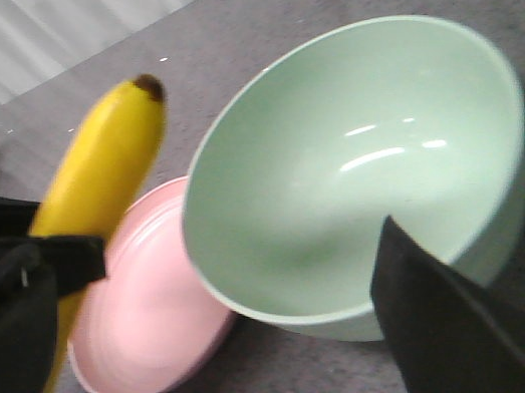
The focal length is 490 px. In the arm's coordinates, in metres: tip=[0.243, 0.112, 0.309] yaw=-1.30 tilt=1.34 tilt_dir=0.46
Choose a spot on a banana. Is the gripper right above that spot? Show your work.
Banana: at (110, 154)
Spot straight below the gripper: below the picture
Gap right in the picture ~ -0.064 m
Gap up in the picture ~ 0.103 m
Picture right, in the arm's axes = (cos(yaw), sin(yaw)) = (cos(-1.30), sin(-1.30)) = (0.267, -0.964)
Picture up, in the arm's axes = (-sin(yaw), cos(yaw)) = (0.964, 0.267)
Move = gap right * picture right + gap up * picture up = -0.064 * (0.267, -0.964) + 0.103 * (0.964, 0.267) = (0.082, 0.089) m
Goal = tip + move = (0.243, 0.112) + (0.082, 0.089) = (0.325, 0.201) m
Distance to move = sqrt(0.082**2 + 0.089**2) = 0.121 m
Lined up (within 0.02 m)? 0.121 >= 0.02, so no
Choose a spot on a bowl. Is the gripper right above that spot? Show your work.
Bowl: at (391, 114)
Spot straight below the gripper: below the picture
Gap right in the picture ~ 0.037 m
Gap up in the picture ~ 0.206 m
Picture right, in the arm's axes = (cos(yaw), sin(yaw)) = (cos(-1.30), sin(-1.30)) = (0.267, -0.964)
Picture up, in the arm's axes = (-sin(yaw), cos(yaw)) = (0.964, 0.267)
Move = gap right * picture right + gap up * picture up = 0.037 * (0.267, -0.964) + 0.206 * (0.964, 0.267) = (0.208, 0.019) m
Goal = tip + move = (0.243, 0.112) + (0.208, 0.019) = (0.451, 0.131) m
Distance to move = sqrt(0.208**2 + 0.019**2) = 0.209 m
Lined up (within 0.02 m)? 0.209 >= 0.02, so no
